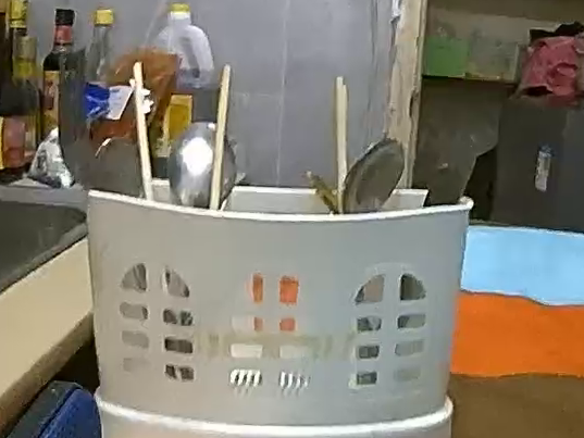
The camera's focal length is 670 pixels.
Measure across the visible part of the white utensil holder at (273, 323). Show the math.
Actual size: about 17.3 cm
Opposite edges: (95, 320), (453, 329)
Apparent size = sqrt((453 - 95)^2 + (329 - 320)^2) = 358 px
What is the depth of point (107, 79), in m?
0.95
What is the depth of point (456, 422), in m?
0.35
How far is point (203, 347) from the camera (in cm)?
29.3
